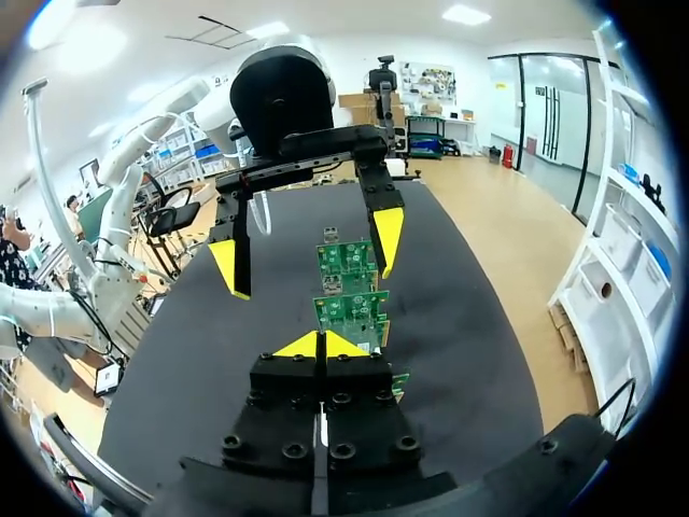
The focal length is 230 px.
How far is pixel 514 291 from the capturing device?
1.11 m

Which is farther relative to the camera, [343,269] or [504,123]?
[504,123]

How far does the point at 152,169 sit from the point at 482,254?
179.07 inches

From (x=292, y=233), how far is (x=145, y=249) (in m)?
2.66

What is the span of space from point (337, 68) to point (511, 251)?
342.2cm

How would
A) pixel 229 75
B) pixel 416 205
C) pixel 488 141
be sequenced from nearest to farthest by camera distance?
1. pixel 416 205
2. pixel 229 75
3. pixel 488 141

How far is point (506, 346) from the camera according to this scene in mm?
240

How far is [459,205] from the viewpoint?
2.02m

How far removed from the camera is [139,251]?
6.575ft

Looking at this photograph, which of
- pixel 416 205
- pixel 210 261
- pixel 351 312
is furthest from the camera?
pixel 416 205

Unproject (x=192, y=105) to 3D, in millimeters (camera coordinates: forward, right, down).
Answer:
(470, -401, -427)

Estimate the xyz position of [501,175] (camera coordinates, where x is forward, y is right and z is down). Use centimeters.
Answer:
(267.3, 269.0, -119.6)

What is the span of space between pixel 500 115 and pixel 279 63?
5126 millimetres

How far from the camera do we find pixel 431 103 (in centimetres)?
309.6

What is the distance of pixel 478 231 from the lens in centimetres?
165.1

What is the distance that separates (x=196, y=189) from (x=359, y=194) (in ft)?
11.58

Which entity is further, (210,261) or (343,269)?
(210,261)

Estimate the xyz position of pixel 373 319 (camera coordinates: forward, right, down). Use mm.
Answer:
(206, 41, 65)

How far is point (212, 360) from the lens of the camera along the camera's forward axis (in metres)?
0.29

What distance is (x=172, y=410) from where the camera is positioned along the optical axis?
0.694ft

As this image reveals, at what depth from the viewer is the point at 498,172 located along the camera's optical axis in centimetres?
273.3

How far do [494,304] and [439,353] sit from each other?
146 millimetres

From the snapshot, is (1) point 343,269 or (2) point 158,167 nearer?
(1) point 343,269
